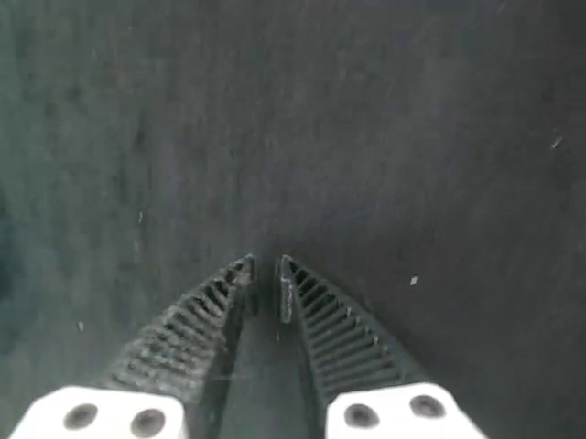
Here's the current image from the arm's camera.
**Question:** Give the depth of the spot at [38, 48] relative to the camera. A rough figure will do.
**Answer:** Approximately 14 centimetres.

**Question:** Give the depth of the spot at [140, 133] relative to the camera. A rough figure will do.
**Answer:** Approximately 13 centimetres.

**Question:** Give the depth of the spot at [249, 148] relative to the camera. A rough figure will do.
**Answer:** Approximately 13 centimetres.

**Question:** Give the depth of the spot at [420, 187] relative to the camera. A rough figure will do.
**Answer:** Approximately 13 centimetres.

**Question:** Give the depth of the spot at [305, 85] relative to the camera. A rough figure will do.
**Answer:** Approximately 13 centimetres.

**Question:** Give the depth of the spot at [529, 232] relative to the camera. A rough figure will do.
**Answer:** Approximately 13 centimetres.

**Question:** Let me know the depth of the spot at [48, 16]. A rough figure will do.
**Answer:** 14 centimetres or so.

